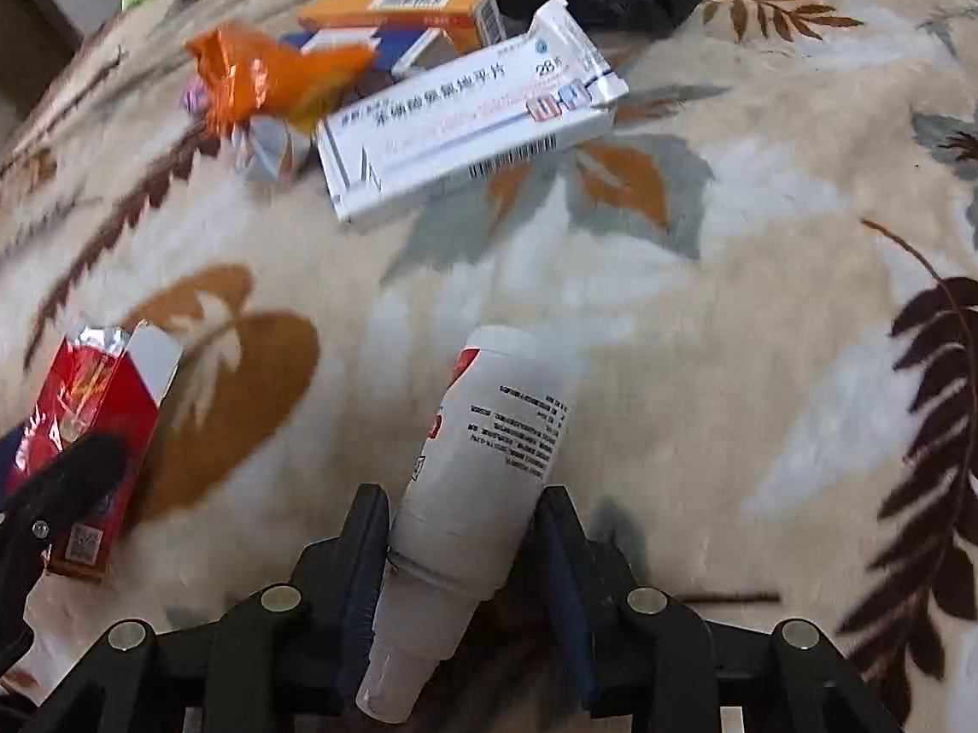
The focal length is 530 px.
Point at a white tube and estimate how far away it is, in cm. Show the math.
Position in the image: (483, 466)
Edges: (400, 504), (515, 551)
Size in pixels = √((515 - 400)² + (551 - 504)²) = 124 px
Physical size ≈ 2.7 cm
Depth = focal length × physical size / size in pixels = 530 × 2.7 / 124 = 11.5 cm
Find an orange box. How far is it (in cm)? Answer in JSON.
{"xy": [465, 12], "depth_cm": 19.0}
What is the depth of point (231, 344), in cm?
18.4
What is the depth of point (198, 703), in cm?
6.1
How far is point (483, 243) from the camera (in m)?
0.181
